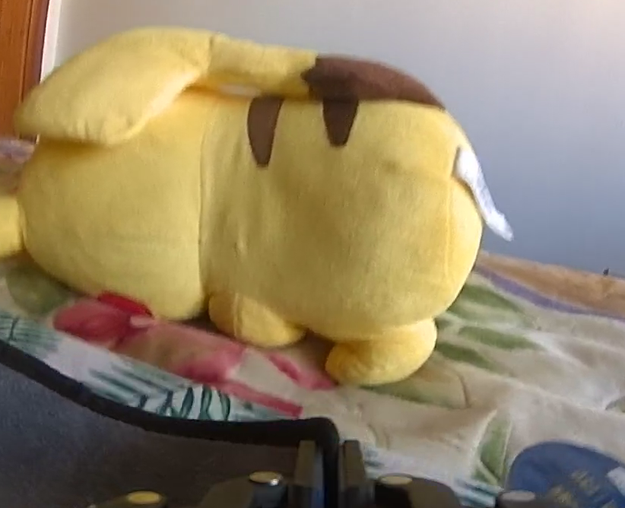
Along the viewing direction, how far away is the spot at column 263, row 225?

14.9 in

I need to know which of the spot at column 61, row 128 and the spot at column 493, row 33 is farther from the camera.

the spot at column 493, row 33

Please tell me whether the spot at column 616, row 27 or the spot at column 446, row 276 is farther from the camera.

the spot at column 616, row 27

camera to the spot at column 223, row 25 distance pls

55.9 in

